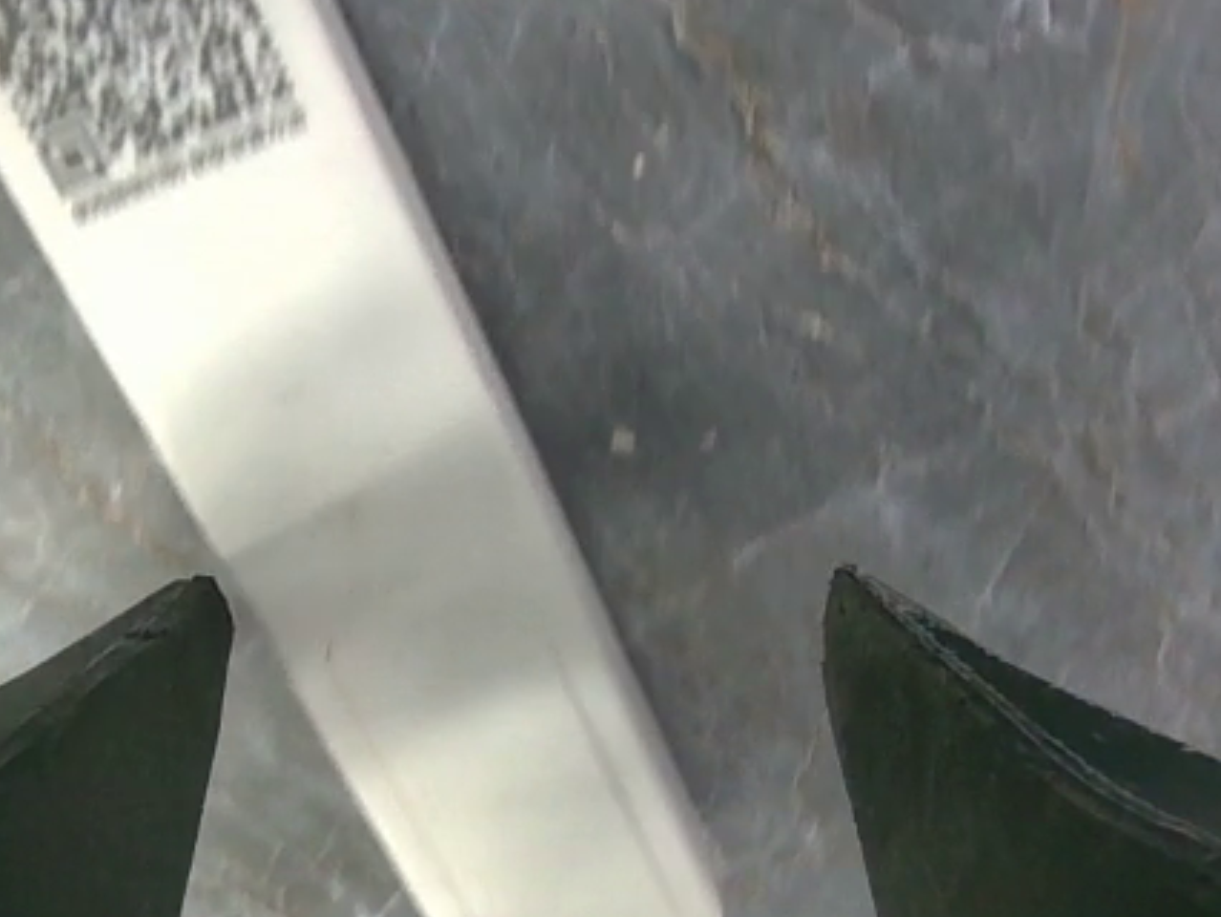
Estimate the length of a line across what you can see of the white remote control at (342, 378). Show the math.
Physical span ~ 3.6 cm
Endpoints: (166, 467), (471, 315)
Span in pixels = sqrt((471 - 166)**2 + (467 - 315)**2) = 341 px
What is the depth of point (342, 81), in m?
0.119
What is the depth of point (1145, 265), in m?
0.152
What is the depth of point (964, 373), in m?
0.155
